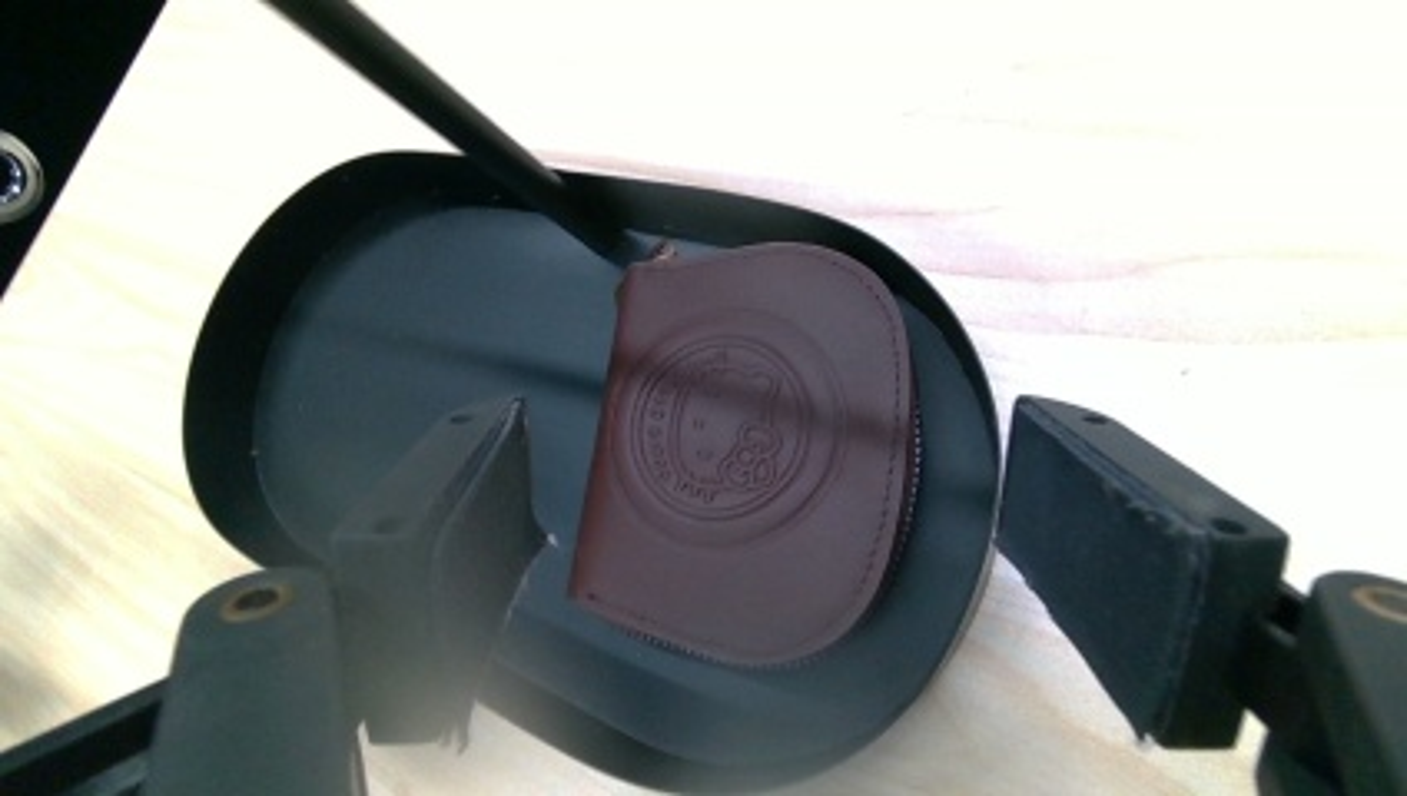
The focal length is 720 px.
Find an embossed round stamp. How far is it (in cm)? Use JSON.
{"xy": [744, 412], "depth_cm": 18.2}
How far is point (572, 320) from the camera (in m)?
0.246
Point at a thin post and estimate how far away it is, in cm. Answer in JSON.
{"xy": [433, 107], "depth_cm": 17.3}
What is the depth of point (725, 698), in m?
0.193
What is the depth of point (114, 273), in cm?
37.7
